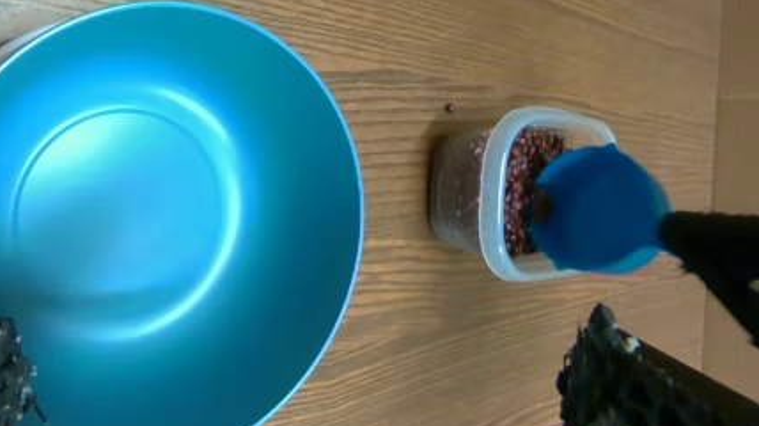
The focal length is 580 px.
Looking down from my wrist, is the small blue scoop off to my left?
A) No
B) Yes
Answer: A
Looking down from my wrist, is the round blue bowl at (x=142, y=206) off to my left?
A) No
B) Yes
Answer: B
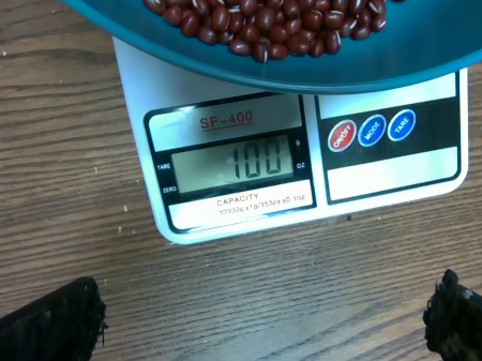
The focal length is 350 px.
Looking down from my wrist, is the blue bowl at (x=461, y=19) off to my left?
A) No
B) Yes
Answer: A
